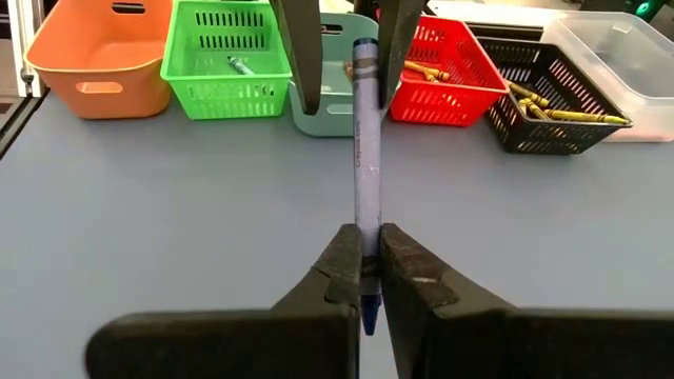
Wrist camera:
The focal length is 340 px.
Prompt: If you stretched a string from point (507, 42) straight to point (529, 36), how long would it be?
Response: 16.0 centimeters

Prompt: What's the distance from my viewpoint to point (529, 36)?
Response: 52.0 centimeters

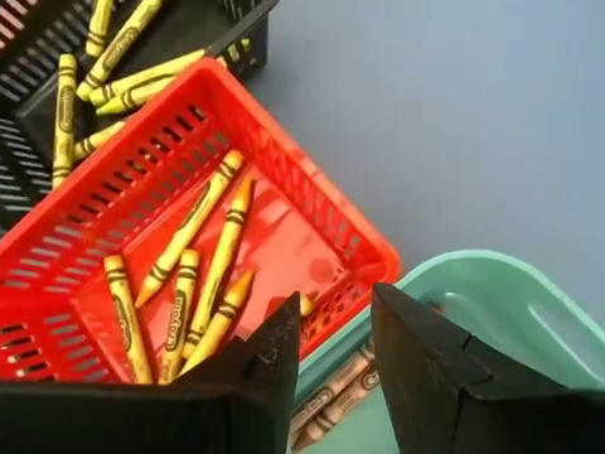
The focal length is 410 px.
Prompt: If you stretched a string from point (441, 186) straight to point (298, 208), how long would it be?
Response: 6.8 centimeters

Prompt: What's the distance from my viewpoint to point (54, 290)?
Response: 19.6 centimeters

